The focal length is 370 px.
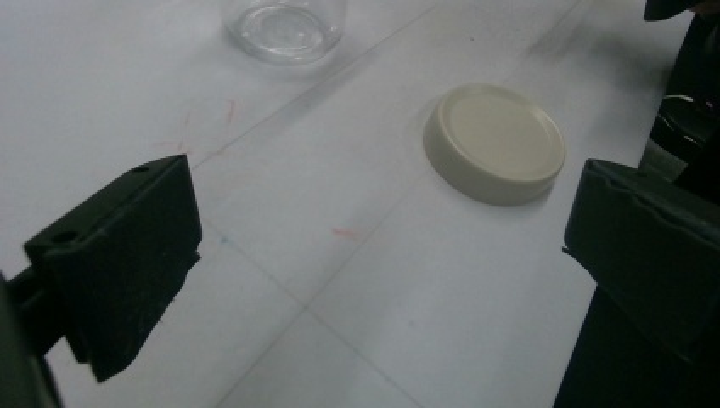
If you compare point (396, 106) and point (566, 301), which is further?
point (396, 106)

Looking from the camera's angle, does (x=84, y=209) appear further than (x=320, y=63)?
No

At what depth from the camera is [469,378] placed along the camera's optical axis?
157 millimetres

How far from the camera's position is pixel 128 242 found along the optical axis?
0.064 m

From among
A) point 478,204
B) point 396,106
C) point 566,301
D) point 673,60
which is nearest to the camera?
point 566,301

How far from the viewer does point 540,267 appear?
195mm

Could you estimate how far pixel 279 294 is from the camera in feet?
0.533

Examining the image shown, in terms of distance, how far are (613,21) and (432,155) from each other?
317mm

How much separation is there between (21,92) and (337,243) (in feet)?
0.616

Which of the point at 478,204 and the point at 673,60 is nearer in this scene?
the point at 478,204

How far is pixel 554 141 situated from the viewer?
22.1 centimetres

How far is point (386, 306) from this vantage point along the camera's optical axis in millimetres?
168

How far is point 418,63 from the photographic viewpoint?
0.275m

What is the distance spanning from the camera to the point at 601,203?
72 millimetres

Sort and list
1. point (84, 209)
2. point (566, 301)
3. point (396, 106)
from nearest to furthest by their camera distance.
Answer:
point (84, 209), point (566, 301), point (396, 106)

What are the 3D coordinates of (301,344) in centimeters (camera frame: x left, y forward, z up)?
(2.4, 15.3, -5.8)

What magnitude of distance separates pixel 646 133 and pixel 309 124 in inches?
10.12

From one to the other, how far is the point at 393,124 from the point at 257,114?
84 millimetres

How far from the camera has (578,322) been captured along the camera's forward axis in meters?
0.181

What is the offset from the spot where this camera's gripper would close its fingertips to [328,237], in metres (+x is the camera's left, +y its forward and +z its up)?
(0.020, 0.075, -0.021)

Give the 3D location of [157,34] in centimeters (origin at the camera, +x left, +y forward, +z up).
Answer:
(13.4, 24.2, 11.2)

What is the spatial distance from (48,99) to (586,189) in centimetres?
25.2

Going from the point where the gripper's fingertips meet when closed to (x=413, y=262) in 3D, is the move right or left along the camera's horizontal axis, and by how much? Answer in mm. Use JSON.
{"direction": "right", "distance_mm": 22}

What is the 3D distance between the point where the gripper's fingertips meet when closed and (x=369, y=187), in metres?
0.096

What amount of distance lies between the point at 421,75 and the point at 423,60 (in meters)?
0.019

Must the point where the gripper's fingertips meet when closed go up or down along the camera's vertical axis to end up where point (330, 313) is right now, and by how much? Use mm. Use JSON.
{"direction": "down", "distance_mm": 53}

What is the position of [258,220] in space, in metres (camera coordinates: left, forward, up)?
(0.050, 0.181, -0.008)
